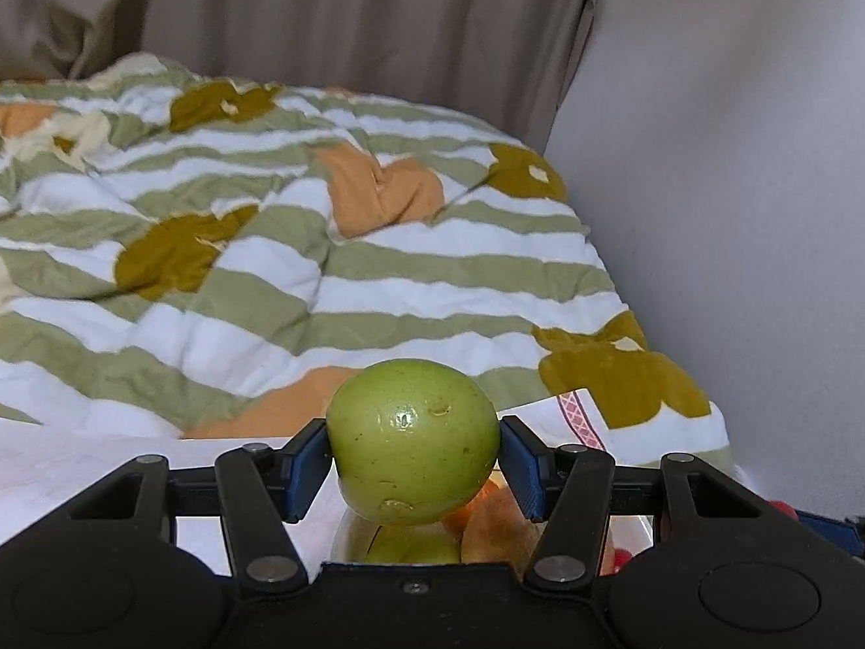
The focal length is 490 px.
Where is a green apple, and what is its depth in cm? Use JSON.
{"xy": [413, 441], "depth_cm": 12.5}
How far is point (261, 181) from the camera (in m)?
0.72
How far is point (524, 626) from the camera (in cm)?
5.1
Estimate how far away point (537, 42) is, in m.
1.12
